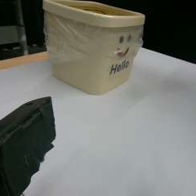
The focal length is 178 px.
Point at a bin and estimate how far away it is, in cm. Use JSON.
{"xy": [92, 68], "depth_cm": 32.2}
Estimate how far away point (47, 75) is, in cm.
38.9
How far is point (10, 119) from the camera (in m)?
0.07
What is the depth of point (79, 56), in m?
0.32
